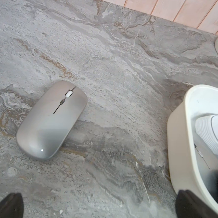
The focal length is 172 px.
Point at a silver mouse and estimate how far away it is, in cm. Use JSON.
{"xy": [51, 120], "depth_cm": 21.0}
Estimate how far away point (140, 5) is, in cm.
44.2
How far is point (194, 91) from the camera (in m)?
0.24
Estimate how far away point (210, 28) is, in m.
0.49
